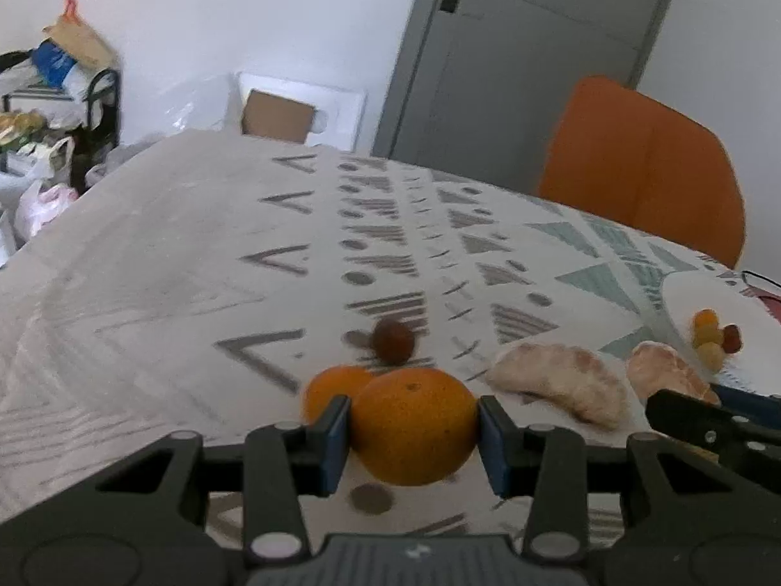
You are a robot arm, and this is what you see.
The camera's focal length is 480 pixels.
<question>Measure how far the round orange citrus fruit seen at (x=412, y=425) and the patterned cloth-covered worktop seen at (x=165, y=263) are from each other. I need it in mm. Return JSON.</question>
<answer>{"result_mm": 205}</answer>
